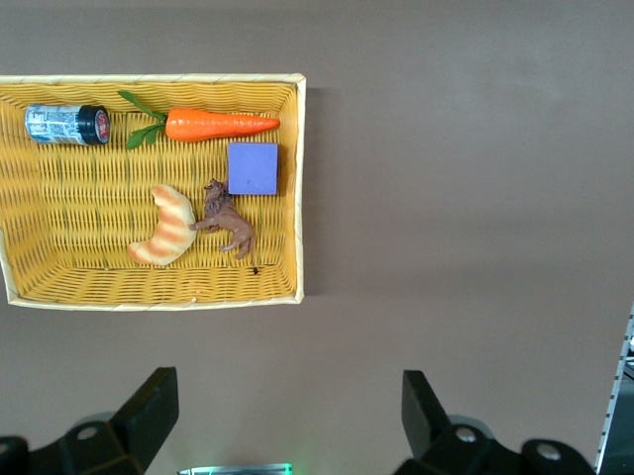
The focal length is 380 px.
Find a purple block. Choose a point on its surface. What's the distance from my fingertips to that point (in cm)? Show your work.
Where the fingertips would meet: at (294, 378), depth ≈ 16.4 cm
Purple block: at (252, 160), depth ≈ 47.3 cm
Ahead = object depth - fingertip depth = 47.3 - 16.4 = 30.9 cm
Right of the fingertips ≈ -7.2 cm
Down from the fingertips ≈ -15.6 cm
Total distance = √(ahead² + right² + down²) = √(30.9² + (-7.2)² + (-15.6)²) = 35.4 cm
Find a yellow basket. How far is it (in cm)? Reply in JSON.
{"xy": [75, 202], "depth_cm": 52.9}
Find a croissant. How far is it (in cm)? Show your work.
Pixel: (172, 237)
Opposite edges: (152, 264), (181, 194)
Apparent span = √((181 - 152)² + (264 - 194)²) = 76 px
Actual span ≈ 10.4 cm
Distance from the camera = focal length × actual span / apparent span = 380 × 10.4 / 76 = 52.0 cm
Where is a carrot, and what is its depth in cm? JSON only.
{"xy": [183, 124], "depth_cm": 48.0}
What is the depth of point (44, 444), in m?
0.623
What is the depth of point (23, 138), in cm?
49.3
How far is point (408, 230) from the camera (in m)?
0.574
